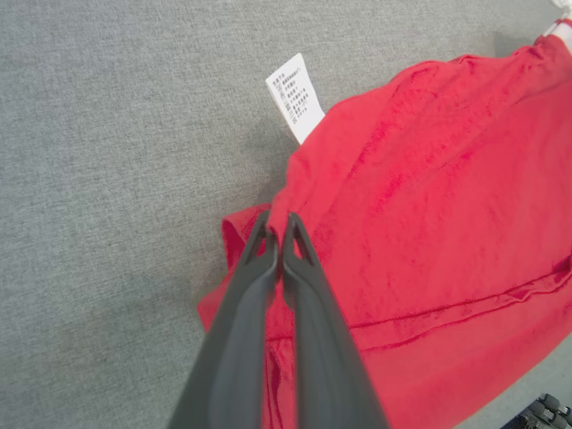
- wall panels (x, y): Wall panels not found
- distance camera to the spot at x=571, y=29 (centimeters): 19.6
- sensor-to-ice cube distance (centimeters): Not visible
